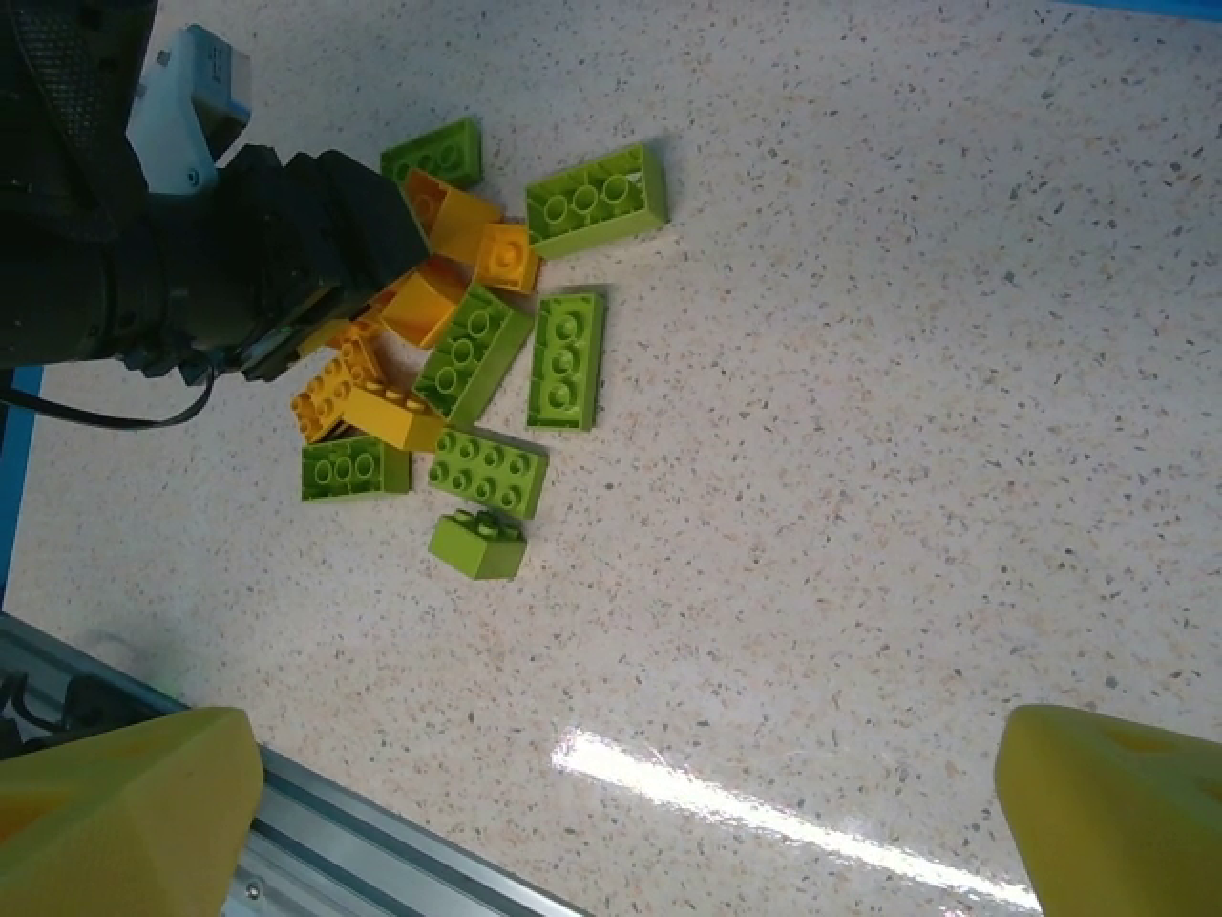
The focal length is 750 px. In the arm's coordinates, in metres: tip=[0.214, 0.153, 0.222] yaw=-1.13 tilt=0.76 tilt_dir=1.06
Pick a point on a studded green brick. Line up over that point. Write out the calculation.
Studded green brick: pixel (485, 469)
Spot straight below the gripper: (898, 623)
Offset right in the image ≈ -0.185 m
Offset up in the image ≈ 0.071 m
Image right, in the arm's axes = (cos(yaw), sin(yaw)) = (cos(-1.13), sin(-1.13)) = (0.427, -0.904)
Image up, in the arm's axes = (-sin(yaw), cos(yaw)) = (0.904, 0.427)
Move = offset right · image right + offset up · image up = -0.185 · (0.427, -0.904) + 0.071 · (0.904, 0.427) = (-0.015, 0.198) m
New position = tip + move = (0.214, 0.153) + (-0.015, 0.198) = (0.199, 0.351) m
Length of the move = √((-0.015)² + 0.198²) = 0.199 m
Lined up before moving (within 0.02 m)? 0.199 ≥ 0.02, so no
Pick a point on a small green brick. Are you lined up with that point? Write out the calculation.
Small green brick: pixel (485, 549)
Spot straight below the gripper: (898, 623)
Offset right in the image ≈ -0.170 m
Offset up in the image ≈ 0.031 m
Image right, in the arm's axes = (cos(yaw), sin(yaw)) = (cos(-1.13), sin(-1.13)) = (0.427, -0.904)
Image up, in the arm's axes = (-sin(yaw), cos(yaw)) = (0.904, 0.427)
Move = offset right · image right + offset up · image up = -0.170 · (0.427, -0.904) + 0.031 · (0.904, 0.427) = (-0.045, 0.167) m
New position = tip + move = (0.214, 0.153) + (-0.045, 0.167) = (0.169, 0.320) m
Length of the move = √((-0.045)² + 0.167²) = 0.173 m
Lined up (within 0.02 m)? 0.173 ≥ 0.02, so no
